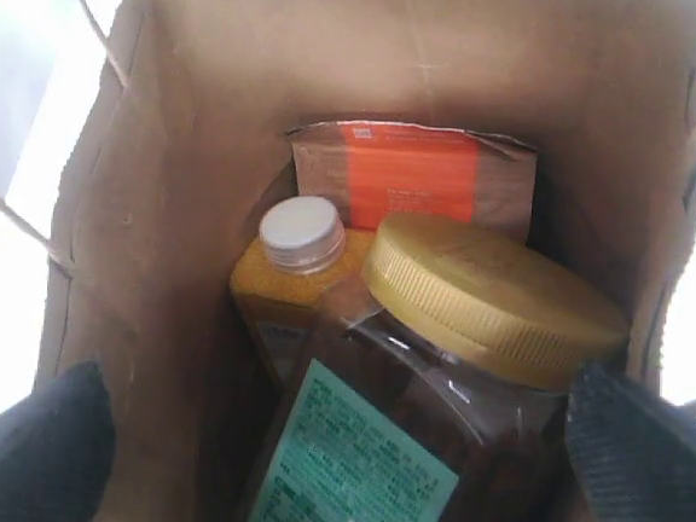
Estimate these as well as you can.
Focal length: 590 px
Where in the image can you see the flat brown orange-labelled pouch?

(415, 180)

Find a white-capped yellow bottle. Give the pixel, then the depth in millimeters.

(301, 239), 299 mm

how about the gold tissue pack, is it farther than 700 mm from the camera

I'd need a view that shows the gold tissue pack, and this one doesn't.

